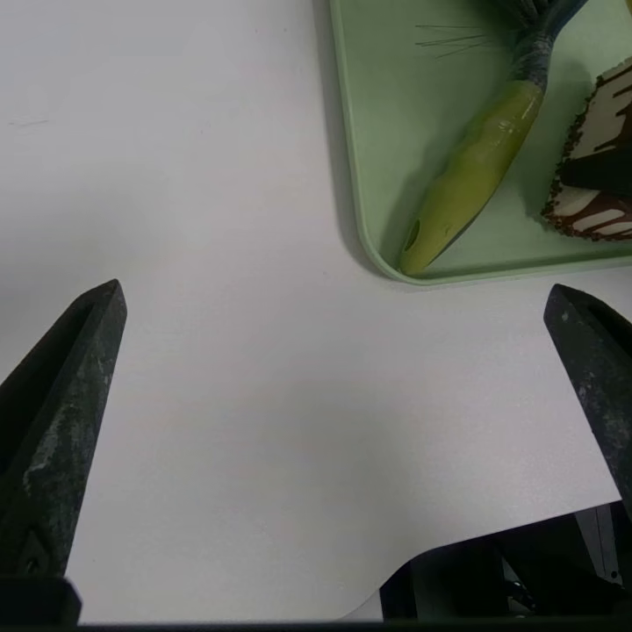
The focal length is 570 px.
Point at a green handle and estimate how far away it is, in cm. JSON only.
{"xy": [460, 191], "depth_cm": 28.2}
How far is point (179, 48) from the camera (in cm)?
27.6
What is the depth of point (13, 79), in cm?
25.7
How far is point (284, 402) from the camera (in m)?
0.28
